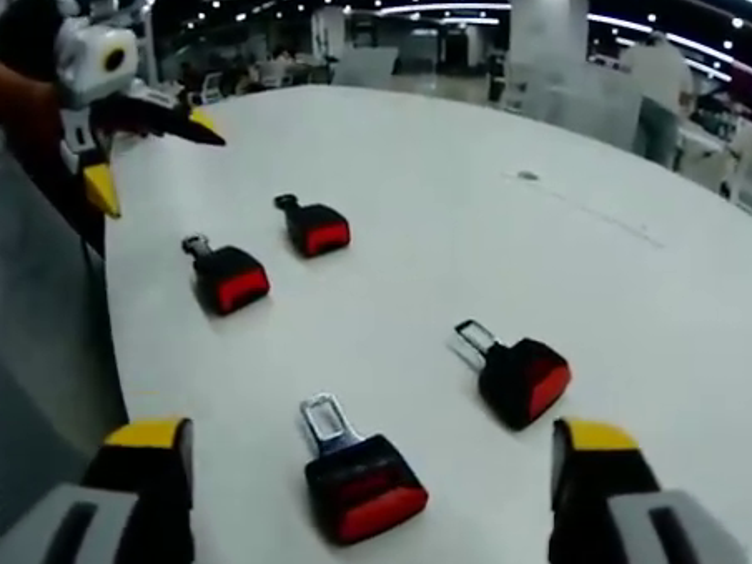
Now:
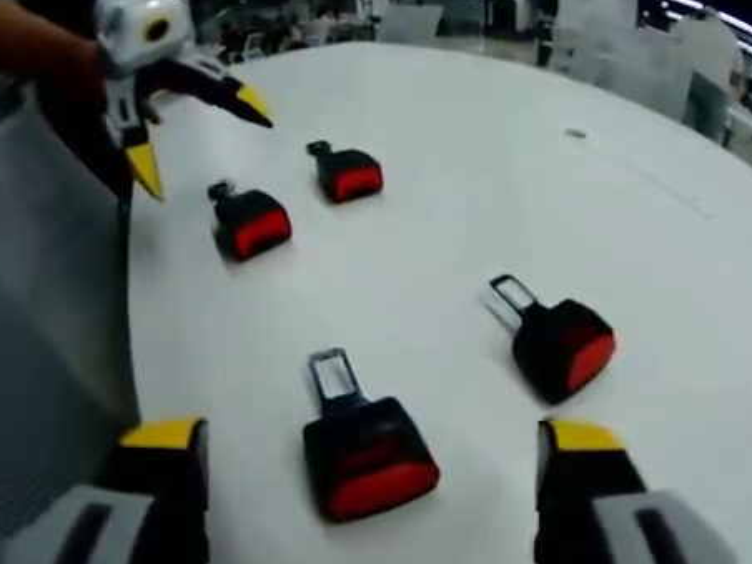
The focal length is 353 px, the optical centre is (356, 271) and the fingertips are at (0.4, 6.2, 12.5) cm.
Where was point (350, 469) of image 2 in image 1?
[351, 498]
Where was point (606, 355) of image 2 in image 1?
[562, 385]
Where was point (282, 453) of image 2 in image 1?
[286, 490]
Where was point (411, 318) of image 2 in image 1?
[387, 364]
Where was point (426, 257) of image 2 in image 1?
[395, 307]
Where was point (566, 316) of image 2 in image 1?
[525, 353]
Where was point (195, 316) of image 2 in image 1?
[185, 369]
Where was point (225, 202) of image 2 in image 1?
[202, 257]
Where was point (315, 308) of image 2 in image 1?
[297, 359]
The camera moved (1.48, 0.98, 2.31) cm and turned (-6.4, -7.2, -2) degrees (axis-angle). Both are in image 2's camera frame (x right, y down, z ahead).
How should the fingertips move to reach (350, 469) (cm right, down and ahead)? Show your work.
Same point in image 1: (351, 498)
Lens distortion: significant, but it mostly cancels in the depth
With the camera's turn undone = (351, 498) rotated by (6.4, 7.2, 2) degrees = (388, 447)
Parallax in x = 388 - 350 = 38 px
Pixels from centre = 388 - 356 = 32 px
Depth = (focal length * move right - pixels from centre * move ahead) / parallax = (353 * 1.48 - 32 * 2.31) / 38 = (522.44 - 73.92) / 38 = 448.52 / 38 = 11.8 cm
Right of the camera: about -0.2 cm
Down from the camera: about 7.4 cm
Offset = (right, down, depth) - fingertips = (-0.2, 7.4, 11.8) - (0.4, 6.2, 12.5) = (-0.6, 1.2, -0.7) cm
If I closed now, would that point be between the fingertips? maybe
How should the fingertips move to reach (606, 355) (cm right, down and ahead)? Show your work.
Same point in image 1: (562, 385)
Lens distortion: too large to triangulate
Estimated depth: about 14.9 cm
Right of the camera: about 13.2 cm
Down from the camera: about 4.4 cm
Offset = (right, down, depth) - fingertips = (13.2, 4.4, 14.9) - (0.4, 6.2, 12.5) = (12.8, -1.8, 2.4) cm
If I closed now, would that point be between the fingertips? no
